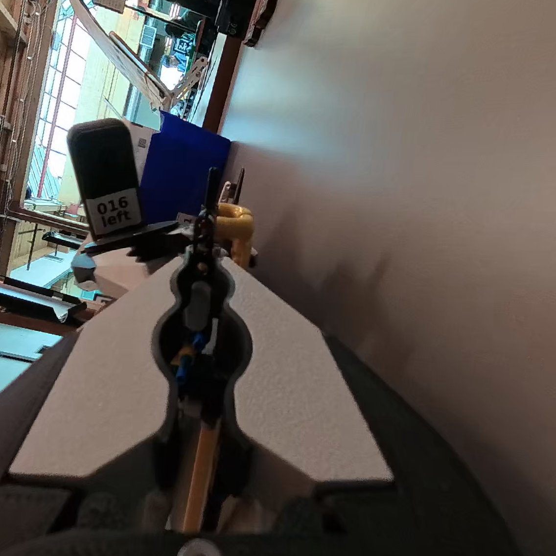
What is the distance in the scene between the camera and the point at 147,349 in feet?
0.278

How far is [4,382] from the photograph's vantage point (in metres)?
4.209

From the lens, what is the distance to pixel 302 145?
25.2 cm

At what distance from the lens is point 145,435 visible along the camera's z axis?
6.5cm

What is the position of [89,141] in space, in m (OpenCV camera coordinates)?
(-0.134, -0.095, 0.257)

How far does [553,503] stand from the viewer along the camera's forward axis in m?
0.077

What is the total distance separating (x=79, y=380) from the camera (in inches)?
2.90

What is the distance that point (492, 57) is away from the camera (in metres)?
0.123

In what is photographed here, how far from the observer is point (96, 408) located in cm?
6.9

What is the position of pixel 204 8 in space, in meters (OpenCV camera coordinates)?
(-0.294, -0.992, 1.463)

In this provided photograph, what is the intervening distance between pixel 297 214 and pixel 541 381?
159 mm

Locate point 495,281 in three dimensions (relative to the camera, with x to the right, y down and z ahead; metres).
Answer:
(0.047, 0.001, 0.101)

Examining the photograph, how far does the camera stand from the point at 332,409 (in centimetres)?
7.8

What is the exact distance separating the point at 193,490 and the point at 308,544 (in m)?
0.117
